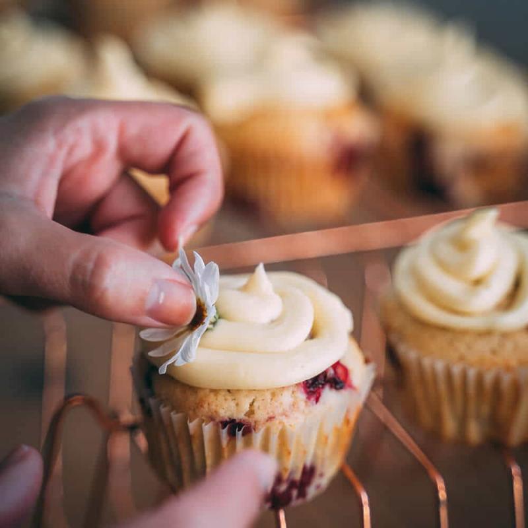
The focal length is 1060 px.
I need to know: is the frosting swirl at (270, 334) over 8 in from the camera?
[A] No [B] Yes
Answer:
[B]
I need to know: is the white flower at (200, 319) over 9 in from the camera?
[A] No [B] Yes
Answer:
[B]
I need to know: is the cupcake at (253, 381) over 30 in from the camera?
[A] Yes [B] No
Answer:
[B]
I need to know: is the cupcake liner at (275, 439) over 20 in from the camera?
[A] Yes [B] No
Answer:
[B]
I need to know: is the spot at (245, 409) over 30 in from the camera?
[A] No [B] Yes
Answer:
[A]
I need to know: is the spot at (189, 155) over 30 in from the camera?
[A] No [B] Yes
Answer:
[A]
